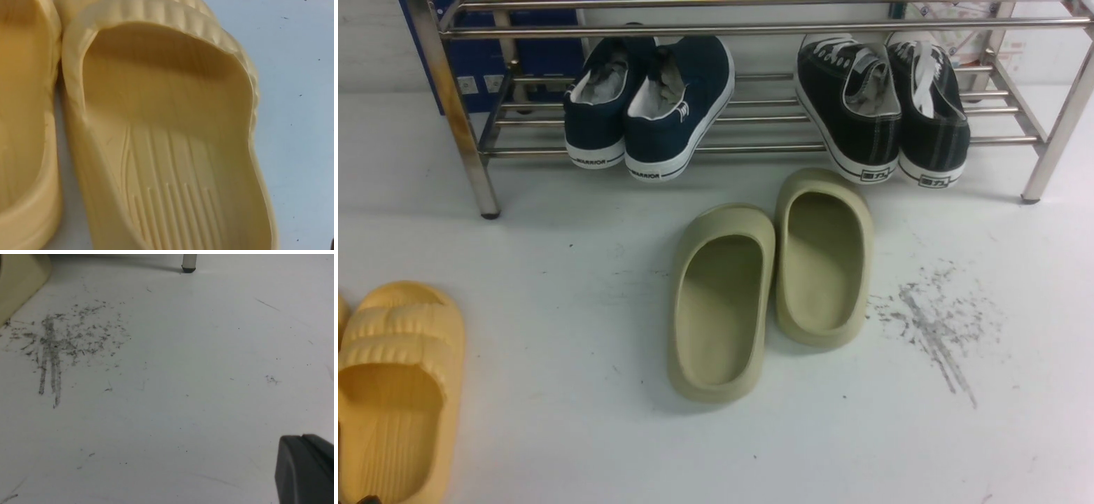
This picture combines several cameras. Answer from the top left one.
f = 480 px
**Question:** The point at (29,119) and the point at (313,39): which one is nearer to the camera? Use a full sentence.
**Answer:** Comparing the point at (29,119) and the point at (313,39), the smaller distance from the camera belongs to the point at (29,119).

**Question:** The point at (302,19) and the yellow ribbed foam slippers @ (164,157): which one is nearer to the camera? Use a full sentence.
**Answer:** Comparing the point at (302,19) and the yellow ribbed foam slippers @ (164,157), the smaller distance from the camera belongs to the yellow ribbed foam slippers @ (164,157).

**Question:** The point at (13,22) and the point at (254,184): which one is nearer to the camera? Use a full sentence.
**Answer:** Comparing the point at (13,22) and the point at (254,184), the smaller distance from the camera belongs to the point at (254,184).

